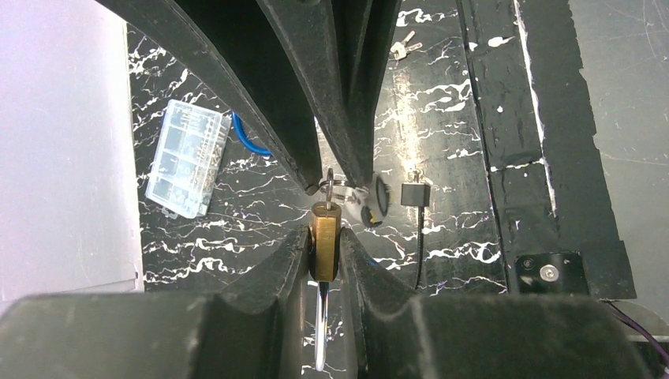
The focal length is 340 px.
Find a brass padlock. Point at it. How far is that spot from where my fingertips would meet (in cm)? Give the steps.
Where the fingertips would meet: pixel (322, 233), depth ~ 14.9 cm
Brass padlock: pixel (326, 217), depth ~ 12.8 cm
Forward = object depth - fingertip depth = 12.8 - 14.9 = -2.1 cm
Right of the fingertips ~ 0.2 cm
Down from the fingertips ~ -0.8 cm
Distance = sqrt(forward**2 + right**2 + down**2) = sqrt((-2.1)**2 + 0.2**2 + (-0.8)**2) = 2.3 cm
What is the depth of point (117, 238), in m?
0.73
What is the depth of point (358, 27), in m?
0.09
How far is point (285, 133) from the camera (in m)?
0.13
